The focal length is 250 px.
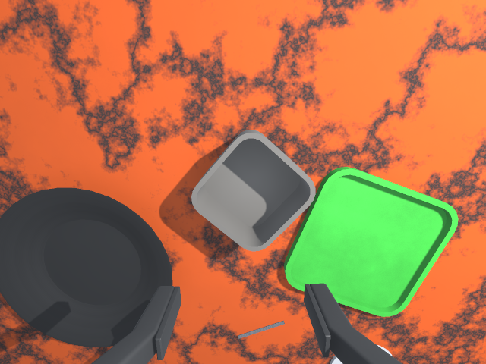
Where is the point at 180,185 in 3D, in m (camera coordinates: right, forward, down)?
(-0.067, 0.273, 0.004)

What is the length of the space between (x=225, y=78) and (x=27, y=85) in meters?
0.197

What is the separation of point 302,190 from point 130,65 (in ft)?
0.678

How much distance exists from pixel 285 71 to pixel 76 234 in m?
0.287

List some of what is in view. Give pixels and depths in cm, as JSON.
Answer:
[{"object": "tray", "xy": [253, 191], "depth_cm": 27.0}, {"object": "plate", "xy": [79, 265], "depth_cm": 29.6}]

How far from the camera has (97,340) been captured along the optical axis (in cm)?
30.2

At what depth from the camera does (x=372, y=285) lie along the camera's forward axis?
0.298 meters

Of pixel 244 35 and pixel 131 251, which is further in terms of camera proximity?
pixel 131 251

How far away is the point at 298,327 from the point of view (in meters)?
0.319

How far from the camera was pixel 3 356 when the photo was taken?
1.112 feet

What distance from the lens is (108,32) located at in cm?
23.6

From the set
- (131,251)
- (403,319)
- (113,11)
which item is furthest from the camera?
(403,319)

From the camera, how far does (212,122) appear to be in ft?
0.837

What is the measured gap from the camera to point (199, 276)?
0.991ft

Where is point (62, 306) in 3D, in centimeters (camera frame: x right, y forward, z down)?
(-22.0, 30.5, 15.2)

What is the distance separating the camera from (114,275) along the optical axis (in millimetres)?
299

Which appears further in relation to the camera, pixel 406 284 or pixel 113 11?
pixel 406 284

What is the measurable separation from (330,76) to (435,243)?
0.717ft
